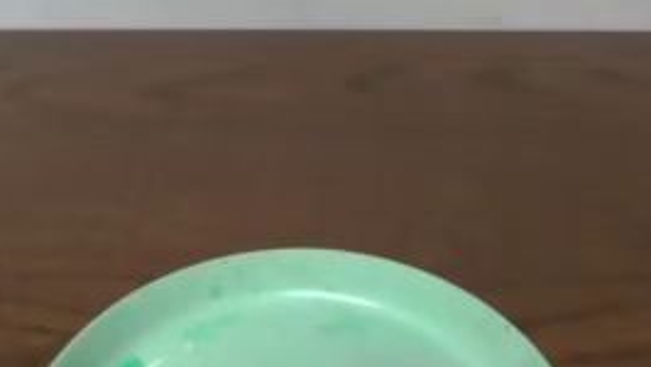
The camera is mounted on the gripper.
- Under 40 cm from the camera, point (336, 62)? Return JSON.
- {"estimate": false}
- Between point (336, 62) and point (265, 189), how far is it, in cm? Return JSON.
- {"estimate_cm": 16.2}
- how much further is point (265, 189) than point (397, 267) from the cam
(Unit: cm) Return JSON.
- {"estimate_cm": 9.6}
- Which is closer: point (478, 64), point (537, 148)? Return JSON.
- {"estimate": "point (537, 148)"}
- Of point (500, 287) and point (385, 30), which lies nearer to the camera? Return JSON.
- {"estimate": "point (500, 287)"}
